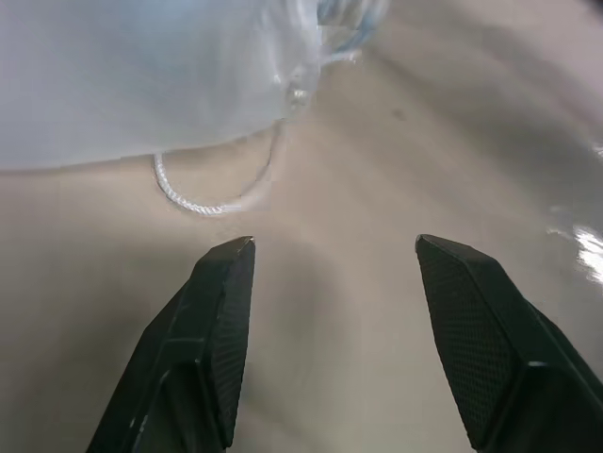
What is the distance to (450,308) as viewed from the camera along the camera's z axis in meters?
0.08

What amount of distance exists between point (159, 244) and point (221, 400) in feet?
0.22

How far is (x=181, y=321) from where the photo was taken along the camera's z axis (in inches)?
2.59

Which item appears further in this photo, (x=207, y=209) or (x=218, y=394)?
(x=207, y=209)

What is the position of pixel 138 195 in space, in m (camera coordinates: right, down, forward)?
(-0.056, -0.011, 0.127)

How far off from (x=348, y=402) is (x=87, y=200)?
0.10 m

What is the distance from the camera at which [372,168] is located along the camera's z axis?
178 mm

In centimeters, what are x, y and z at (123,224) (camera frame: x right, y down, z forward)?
(-5.7, -0.1, 11.9)

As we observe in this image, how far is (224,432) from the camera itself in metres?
0.07

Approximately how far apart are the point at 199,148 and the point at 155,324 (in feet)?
0.31

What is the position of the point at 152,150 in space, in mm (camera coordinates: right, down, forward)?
(-56, -29, 138)

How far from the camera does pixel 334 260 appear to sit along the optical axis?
0.464 feet

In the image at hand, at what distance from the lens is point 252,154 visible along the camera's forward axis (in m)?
0.15

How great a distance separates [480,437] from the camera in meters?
0.07

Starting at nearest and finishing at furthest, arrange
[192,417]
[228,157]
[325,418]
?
[192,417] < [325,418] < [228,157]

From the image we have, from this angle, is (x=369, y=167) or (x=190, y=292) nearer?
(x=190, y=292)

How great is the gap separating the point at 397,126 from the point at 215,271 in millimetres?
158

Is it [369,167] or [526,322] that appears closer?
[526,322]

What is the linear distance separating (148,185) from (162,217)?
0.01 m

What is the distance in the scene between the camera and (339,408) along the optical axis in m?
0.11

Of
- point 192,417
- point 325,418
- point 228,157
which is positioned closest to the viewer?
point 192,417

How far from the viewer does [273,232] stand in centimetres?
13.9
